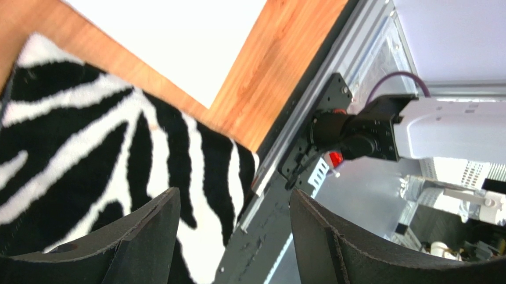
Left of the end effector or right of it, where's the zebra-striped cloth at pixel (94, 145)?
=> Confirmed: left.
Question for the scene: gripper goes 2 inches ahead in its facing direction — is the zebra-striped cloth still beyond it?
=> yes
